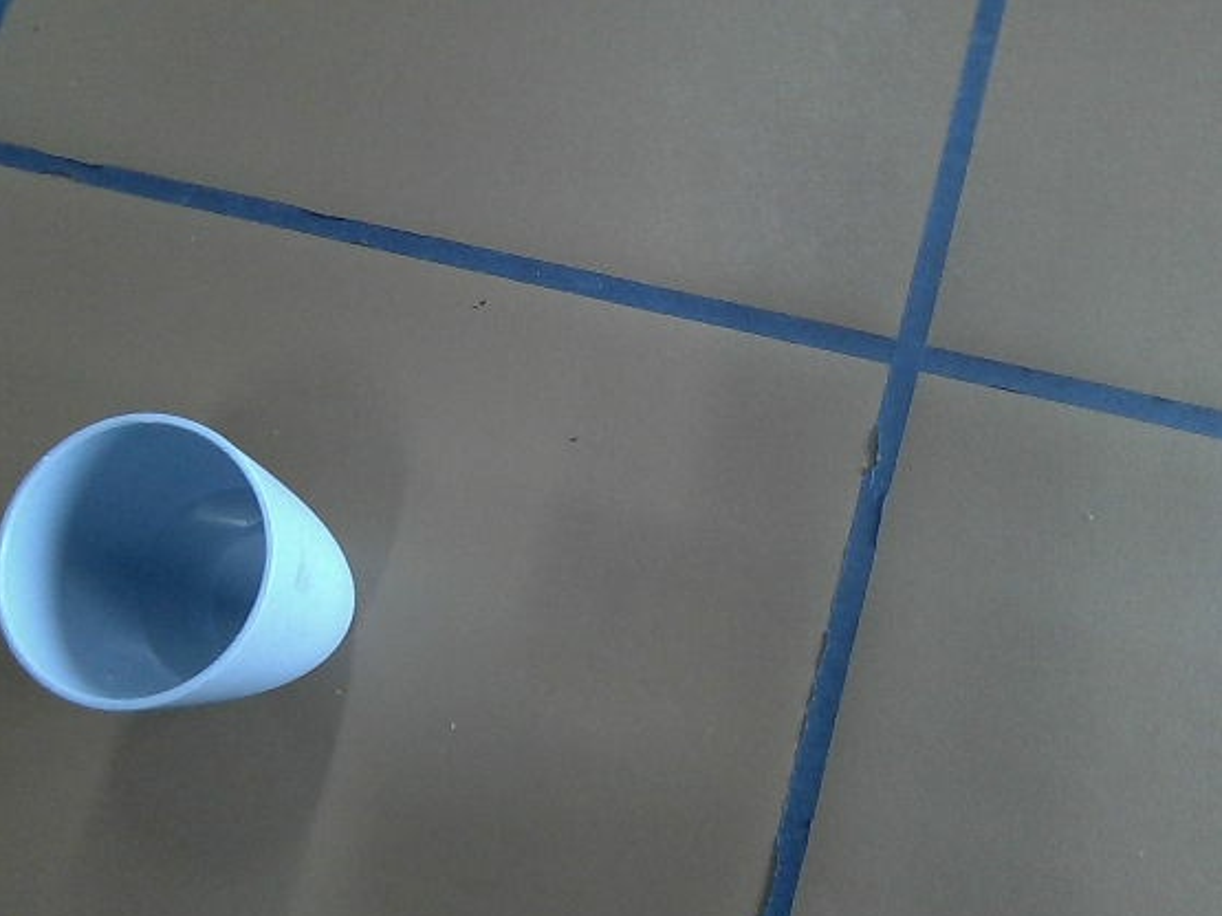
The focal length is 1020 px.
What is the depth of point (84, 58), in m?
0.424
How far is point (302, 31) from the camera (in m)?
0.418
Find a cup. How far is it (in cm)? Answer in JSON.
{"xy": [164, 578], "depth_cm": 34.9}
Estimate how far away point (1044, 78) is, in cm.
38.7
